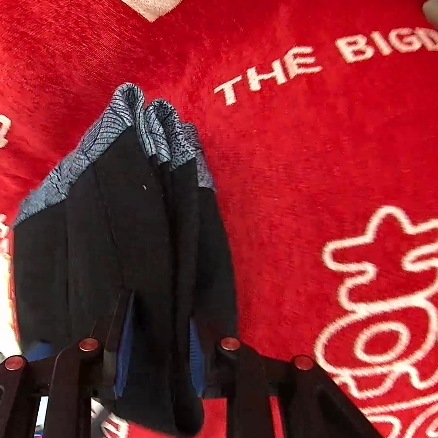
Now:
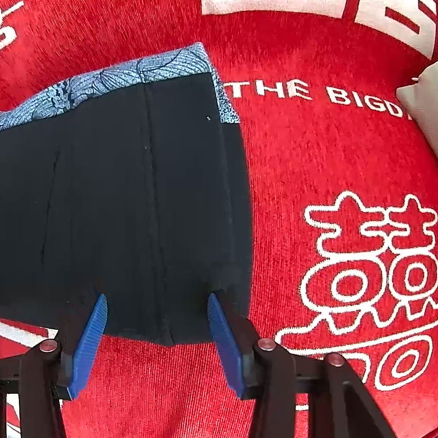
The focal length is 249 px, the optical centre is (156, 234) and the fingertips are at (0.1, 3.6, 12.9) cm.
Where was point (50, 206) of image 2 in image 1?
[68, 283]
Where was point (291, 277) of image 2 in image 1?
[305, 337]
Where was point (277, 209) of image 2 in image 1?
[289, 253]
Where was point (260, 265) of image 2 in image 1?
[270, 324]
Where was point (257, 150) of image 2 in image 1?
[260, 177]
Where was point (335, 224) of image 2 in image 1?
[366, 263]
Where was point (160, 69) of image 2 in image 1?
[95, 143]
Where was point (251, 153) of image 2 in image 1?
[253, 182]
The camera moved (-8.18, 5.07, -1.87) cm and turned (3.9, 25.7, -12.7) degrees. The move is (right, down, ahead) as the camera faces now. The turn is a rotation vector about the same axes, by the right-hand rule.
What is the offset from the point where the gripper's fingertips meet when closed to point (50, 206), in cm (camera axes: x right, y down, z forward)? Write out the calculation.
In image 1: (68, 283)
Lens distortion: small
Without the rotation = (68, 283) rotated by (-3.9, -25.7, 12.7) degrees = (-113, 278)
Disparity in x = -113 - 50 = -163 px
Pixels from centre = -113 - 156 = -269 px
Depth = (focal length * move right - pixels from centre * move ahead) / disparity = (249 * (-8.18) - (-269) * (-1.87)) / (-163) = (-2036.82 - 503.03) / (-163) = -2539.85 / (-163) = 15.6 cm
Right of the camera ~ -7.2 cm
Down from the camera ~ -1.9 cm
From the fingertips = (right, down, depth) - fingertips = (-7.2, -1.9, 15.6) - (0.1, 3.6, 12.9) = (-7.3, -5.5, 2.7) cm
Between the fingers? no
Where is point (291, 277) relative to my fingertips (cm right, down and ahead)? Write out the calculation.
In image 1: (305, 337)
Lens distortion: significant, but it mostly cancels in the depth
Without the rotation = (305, 337) rotated by (-3.9, -25.7, 12.7) degrees = (157, 359)
Disparity in x = 157 - 291 = -134 px
Pixels from centre = 157 - 156 = 1 px
Depth = (focal length * move right - pixels from centre * move ahead) / disparity = (249 * (-8.18) - 1 * (-1.87)) / (-134) = (-2036.82 - (-1.87)) / (-134) = -2034.95 / (-134) = 15.2 cm
Right of the camera ~ 9.3 cm
Down from the camera ~ 2.9 cm
From the fingertips = (right, down, depth) - fingertips = (9.3, 2.9, 15.2) - (0.1, 3.6, 12.9) = (9.2, -0.7, 2.3) cm
Between the fingers? no
